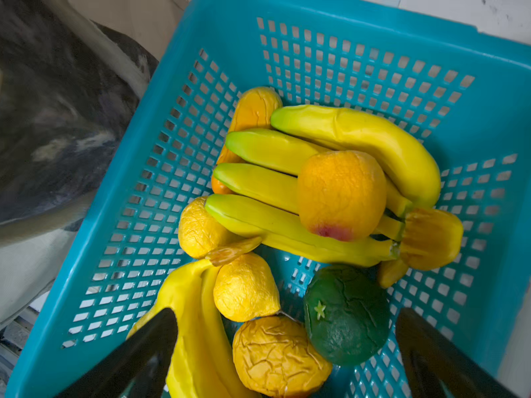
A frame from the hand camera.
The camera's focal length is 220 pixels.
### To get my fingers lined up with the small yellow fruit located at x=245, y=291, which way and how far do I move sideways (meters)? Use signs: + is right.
-0.033

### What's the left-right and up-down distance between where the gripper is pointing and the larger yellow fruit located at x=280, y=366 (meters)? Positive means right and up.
[-0.004, -0.106]

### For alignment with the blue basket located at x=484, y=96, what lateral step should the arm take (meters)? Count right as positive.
+0.133

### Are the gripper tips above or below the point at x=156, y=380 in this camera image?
above

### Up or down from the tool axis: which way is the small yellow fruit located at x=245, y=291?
down

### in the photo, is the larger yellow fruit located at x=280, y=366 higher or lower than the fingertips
lower

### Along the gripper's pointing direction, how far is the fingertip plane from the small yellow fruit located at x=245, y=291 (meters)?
0.071

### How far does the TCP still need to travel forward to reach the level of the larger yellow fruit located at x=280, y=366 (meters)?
0.038

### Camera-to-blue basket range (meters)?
0.149

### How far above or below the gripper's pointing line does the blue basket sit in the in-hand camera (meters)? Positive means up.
+0.075

